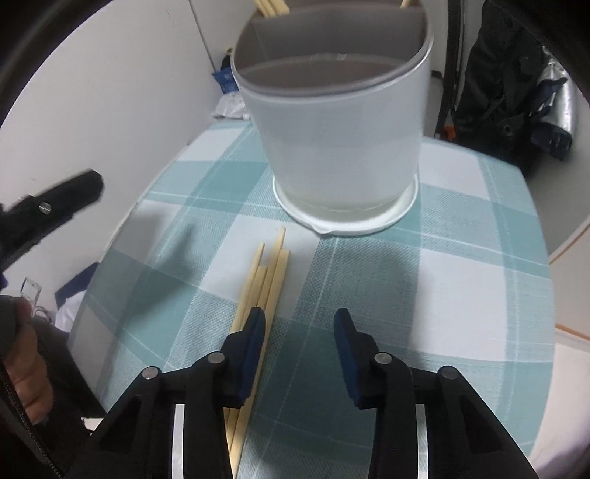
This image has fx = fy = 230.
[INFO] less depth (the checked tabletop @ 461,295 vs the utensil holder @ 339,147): The utensil holder.
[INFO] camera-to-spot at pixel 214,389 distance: 6 cm.
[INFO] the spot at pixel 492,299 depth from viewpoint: 11 cm.
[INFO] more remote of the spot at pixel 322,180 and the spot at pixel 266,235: The spot at pixel 266,235.
